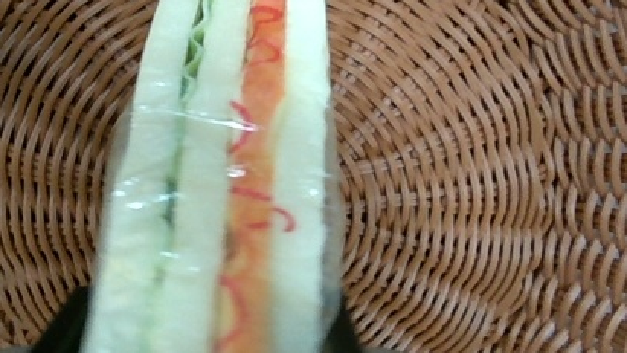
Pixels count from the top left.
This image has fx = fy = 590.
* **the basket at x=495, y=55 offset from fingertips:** Right by 10 centimetres, up by 7 centimetres, forward by 5 centimetres.
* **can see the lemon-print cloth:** Nope.
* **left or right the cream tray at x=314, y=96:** Cream tray not visible.
